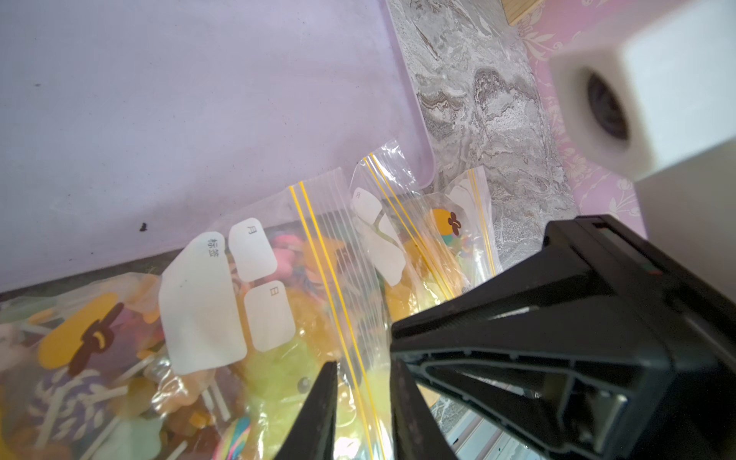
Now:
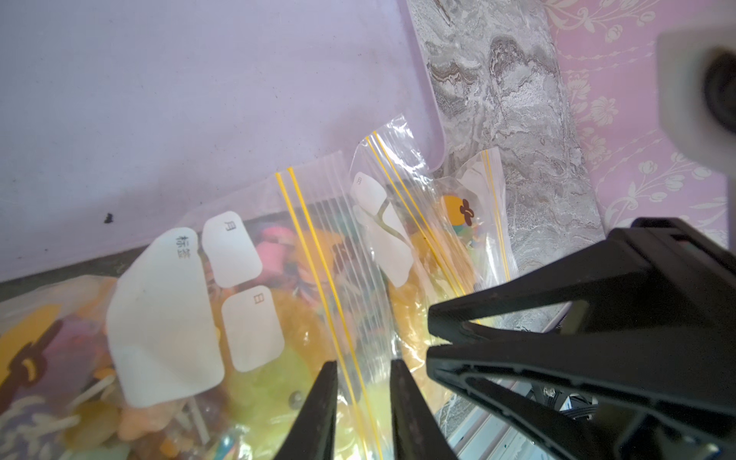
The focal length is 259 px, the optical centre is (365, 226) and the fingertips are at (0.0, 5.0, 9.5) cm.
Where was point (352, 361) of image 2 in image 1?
[354, 351]
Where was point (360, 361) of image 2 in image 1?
[361, 352]
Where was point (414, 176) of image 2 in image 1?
[406, 192]
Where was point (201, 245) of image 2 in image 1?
[227, 247]
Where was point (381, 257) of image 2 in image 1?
[377, 259]
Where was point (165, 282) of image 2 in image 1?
[201, 274]
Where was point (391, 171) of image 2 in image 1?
[386, 187]
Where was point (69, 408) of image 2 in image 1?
[119, 380]
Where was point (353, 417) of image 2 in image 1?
[354, 398]
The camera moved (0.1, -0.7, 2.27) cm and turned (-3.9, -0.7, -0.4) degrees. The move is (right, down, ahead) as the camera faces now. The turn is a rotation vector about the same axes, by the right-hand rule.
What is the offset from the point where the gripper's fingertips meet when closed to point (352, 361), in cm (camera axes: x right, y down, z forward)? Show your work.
Same point in image 1: (354, 351)
Lens distortion: small
Without the rotation = (354, 351) rotated by (3.9, 0.7, 0.4) degrees = (357, 330)
Shift in y = 330 - 361 = -31 px
Pixels from centre = 330 - 226 = 104 px
Depth = (focal length × move down - pixels from centre × move ahead) / shift = (259 × (-0.7) - 104 × 2.27) / (-31) = (-181.3 - 236.08) / (-31) = -417.38 / (-31) = 13.5 cm
Right of the camera ≈ -0.6 cm
Down from the camera ≈ 6.6 cm
From the fingertips = (right, down, depth) - fingertips = (-0.6, 6.6, 13.5) - (0.0, 5.0, 9.5) = (-0.6, 1.6, 4.0) cm
If I closed now, would that point be between the fingertips? no
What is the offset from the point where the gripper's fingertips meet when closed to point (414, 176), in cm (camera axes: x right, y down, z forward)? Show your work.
Same point in image 1: (406, 192)
Lens distortion: small
Without the rotation = (406, 192) rotated by (3.9, 0.7, 0.4) degrees = (410, 174)
Shift in x = 410 - 414 = -4 px, too small to triangulate
Estimated depth ≈ 17.2 cm
Right of the camera ≈ 3.3 cm
Down from the camera ≈ -3.1 cm
From the fingertips = (right, down, depth) - fingertips = (3.3, -3.1, 17.2) - (0.0, 5.0, 9.5) = (3.3, -8.1, 7.7) cm
If I closed now, would that point be between the fingertips? no
